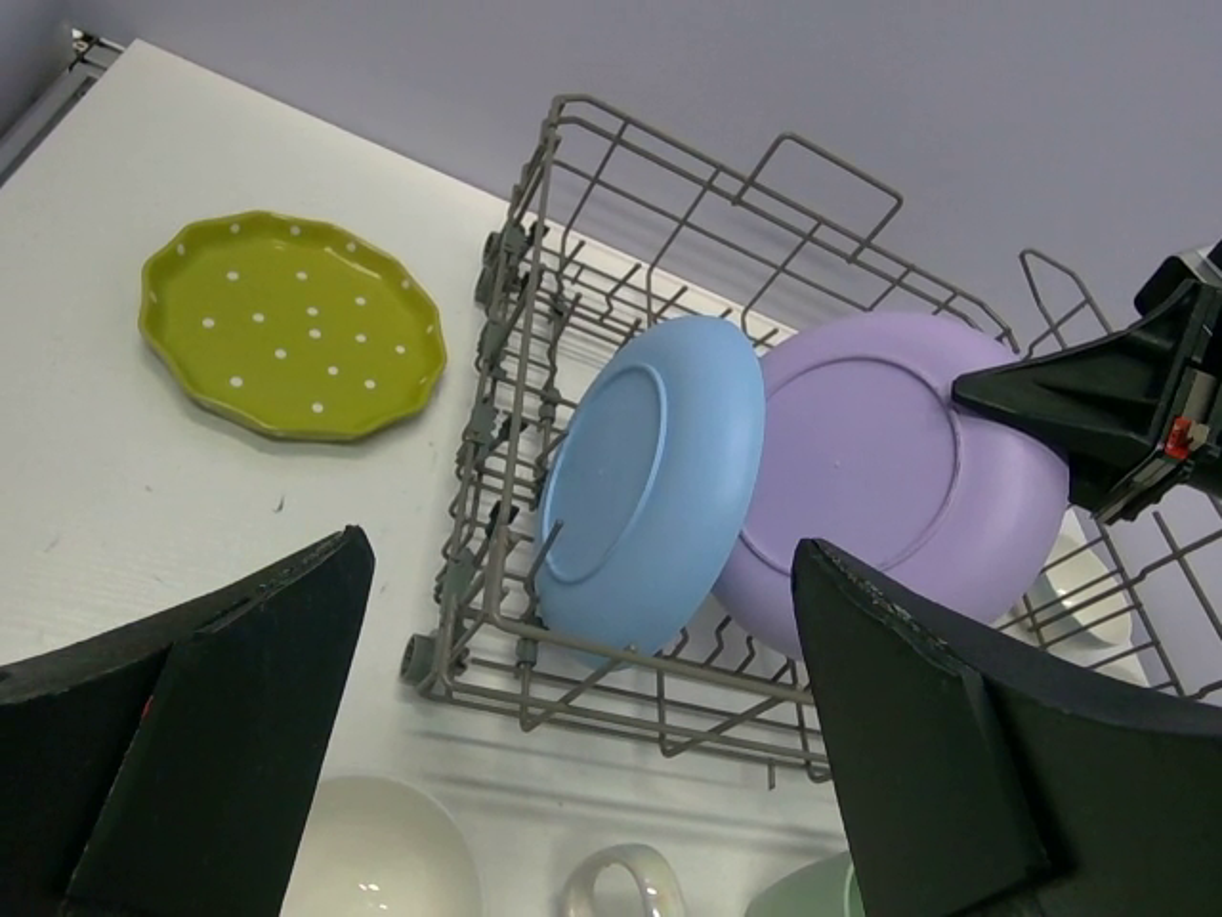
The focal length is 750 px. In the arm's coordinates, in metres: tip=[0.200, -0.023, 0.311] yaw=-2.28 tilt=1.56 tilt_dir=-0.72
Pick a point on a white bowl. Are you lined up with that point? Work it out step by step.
White bowl: pixel (384, 851)
Where the gripper would land if lowered vertically: (301, 843)
Error right in the picture: about 0.034 m
Error up in the picture: about -0.005 m
Picture right, in the arm's axes = (cos(yaw), sin(yaw)) = (cos(-2.28), sin(-2.28)) = (-0.651, -0.759)
Picture up, in the arm's axes = (-sin(yaw), cos(yaw)) = (0.759, -0.651)
Move = error right * picture right + error up * picture up = 0.034 * (-0.651, -0.759) + (-0.005) * (0.759, -0.651) = (-0.026, -0.023) m
New position = tip + move = (0.200, -0.023) + (-0.026, -0.023) = (0.174, -0.046) m
Distance to move = sqrt((-0.026)^2 + (-0.023)^2) = 0.035 m
Lined up (within 0.02 m)? 0.035 >= 0.02, so no
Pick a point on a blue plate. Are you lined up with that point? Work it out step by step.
Blue plate: pixel (652, 482)
Where the gripper would land if lowered vertically: (301, 843)
Error right in the picture: about 0.090 m
Error up in the picture: about 0.129 m
Picture right, in the arm's axes = (cos(yaw), sin(yaw)) = (cos(-2.28), sin(-2.28)) = (-0.651, -0.759)
Picture up, in the arm's axes = (-sin(yaw), cos(yaw)) = (0.759, -0.651)
Move = error right * picture right + error up * picture up = 0.090 * (-0.651, -0.759) + 0.129 * (0.759, -0.651) = (0.039, -0.152) m
New position = tip + move = (0.200, -0.023) + (0.039, -0.152) = (0.239, -0.175) m
Distance to move = sqrt(0.039^2 + (-0.152)^2) = 0.157 m
Lined up (within 0.02 m)? 0.157 >= 0.02, so no
